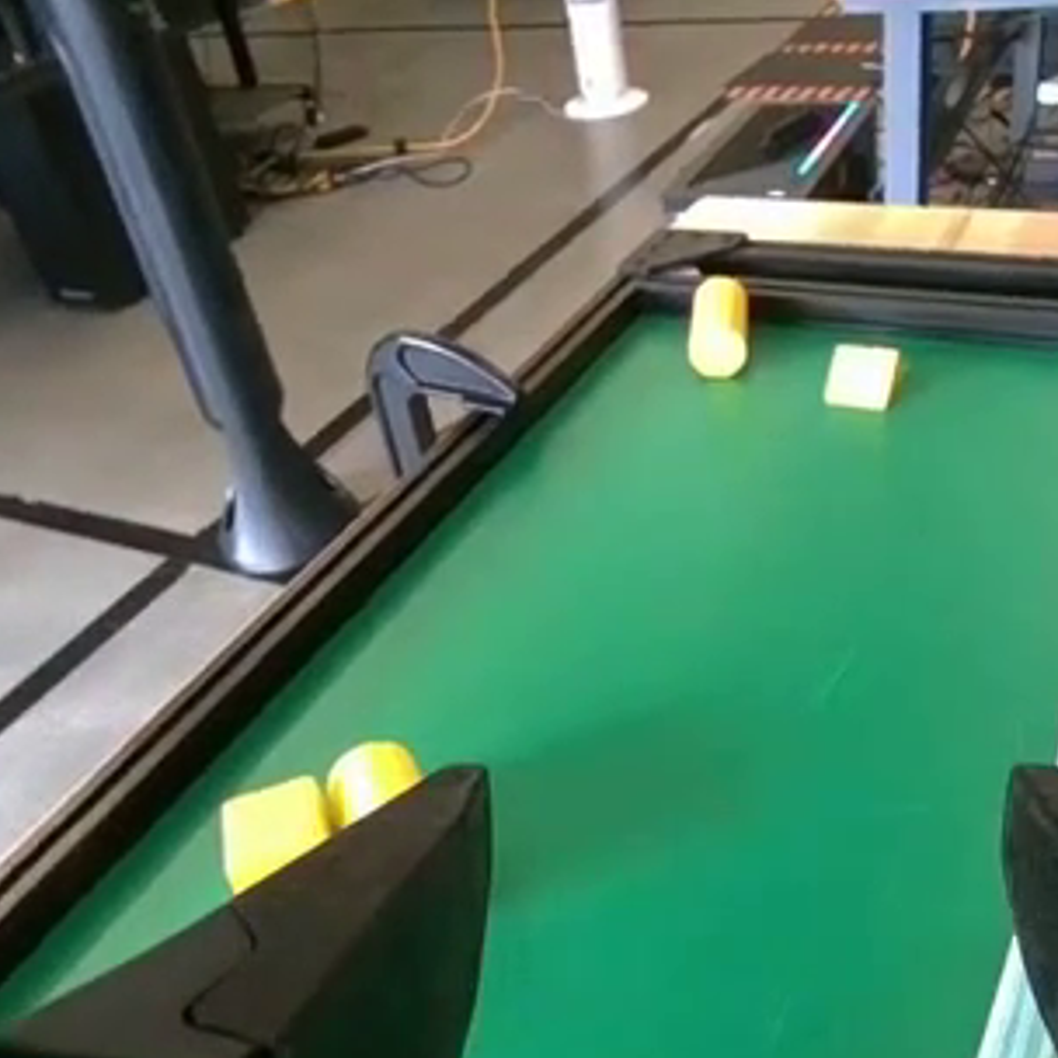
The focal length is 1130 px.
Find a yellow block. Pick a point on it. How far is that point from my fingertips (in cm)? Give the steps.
Where the fingertips would meet: at (762, 822), depth ~ 11.0 cm
Yellow block: at (276, 823), depth ~ 34.5 cm
Forward = object depth - fingertip depth = 34.5 - 11.0 = 23.5 cm
Right of the fingertips ~ -12.7 cm
Down from the fingertips ~ 4.2 cm
Distance = sqrt(forward**2 + right**2 + down**2) = sqrt(23.5**2 + (-12.7)**2 + 4.2**2) = 27.0 cm
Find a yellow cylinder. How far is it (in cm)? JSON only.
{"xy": [715, 304], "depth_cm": 59.9}
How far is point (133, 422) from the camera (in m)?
2.565
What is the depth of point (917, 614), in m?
0.430
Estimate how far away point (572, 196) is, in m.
3.254
